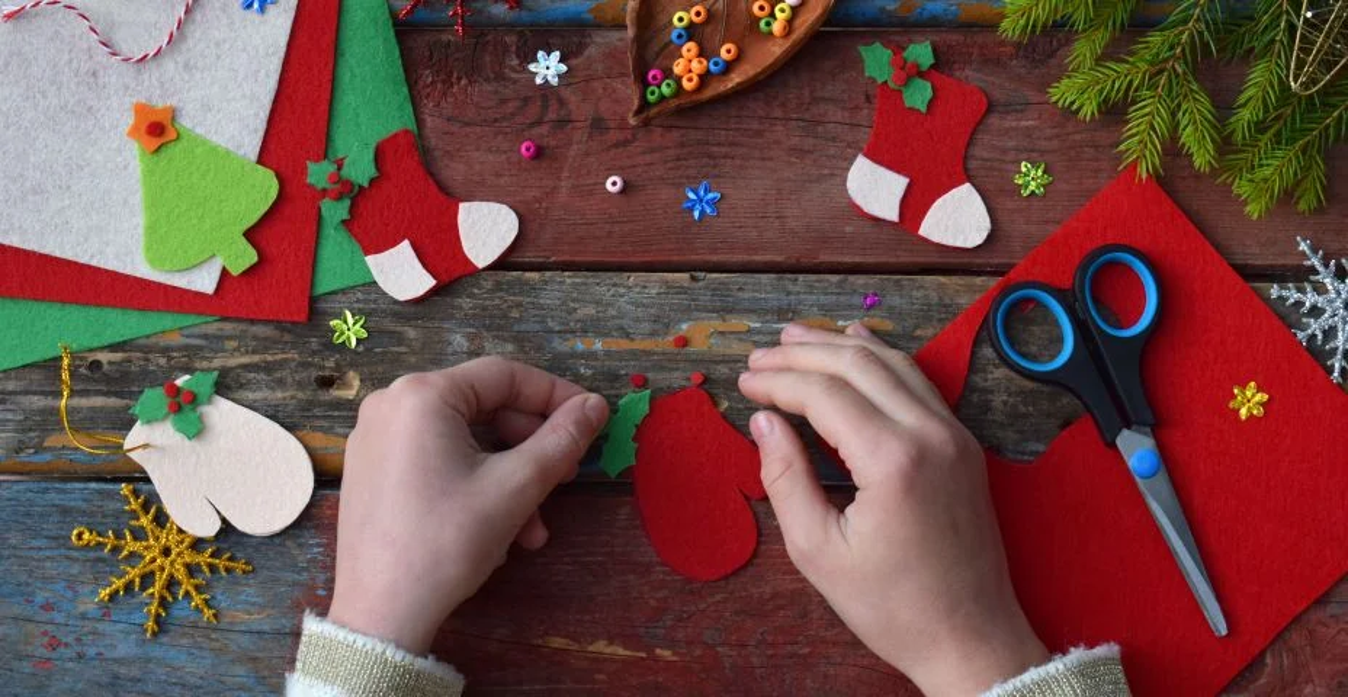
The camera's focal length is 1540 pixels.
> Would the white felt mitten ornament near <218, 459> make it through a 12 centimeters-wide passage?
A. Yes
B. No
A. Yes
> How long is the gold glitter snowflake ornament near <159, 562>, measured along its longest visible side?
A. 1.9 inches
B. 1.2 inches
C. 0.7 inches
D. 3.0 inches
D. 3.0 inches
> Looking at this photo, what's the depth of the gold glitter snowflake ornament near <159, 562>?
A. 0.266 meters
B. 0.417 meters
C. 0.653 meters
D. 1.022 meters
C. 0.653 meters
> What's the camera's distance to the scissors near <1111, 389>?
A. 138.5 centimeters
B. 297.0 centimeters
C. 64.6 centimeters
C. 64.6 centimeters
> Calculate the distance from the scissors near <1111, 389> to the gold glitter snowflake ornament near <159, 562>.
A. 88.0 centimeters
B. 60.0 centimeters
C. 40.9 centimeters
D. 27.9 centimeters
C. 40.9 centimeters
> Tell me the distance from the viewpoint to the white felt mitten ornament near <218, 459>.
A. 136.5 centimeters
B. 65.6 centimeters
B. 65.6 centimeters
